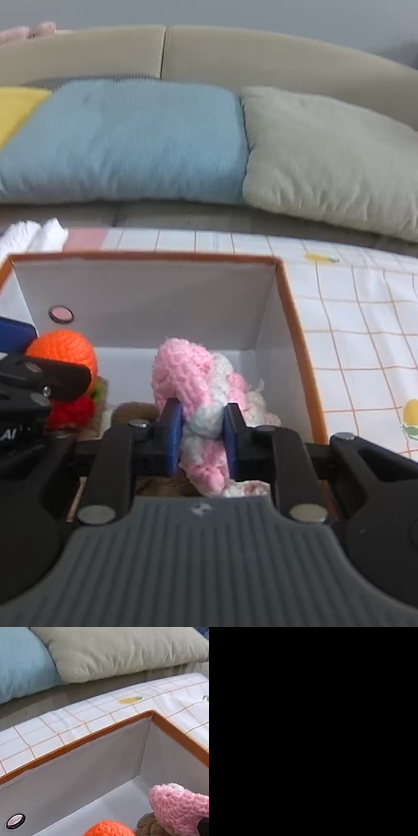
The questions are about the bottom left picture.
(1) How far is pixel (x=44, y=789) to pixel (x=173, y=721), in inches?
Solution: 12 in
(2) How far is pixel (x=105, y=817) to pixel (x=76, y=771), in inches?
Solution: 3 in
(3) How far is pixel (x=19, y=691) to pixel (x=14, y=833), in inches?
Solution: 11 in
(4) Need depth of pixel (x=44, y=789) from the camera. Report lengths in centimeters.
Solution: 25 cm
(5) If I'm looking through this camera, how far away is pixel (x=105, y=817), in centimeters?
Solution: 31 cm
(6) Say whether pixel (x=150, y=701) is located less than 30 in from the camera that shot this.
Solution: yes
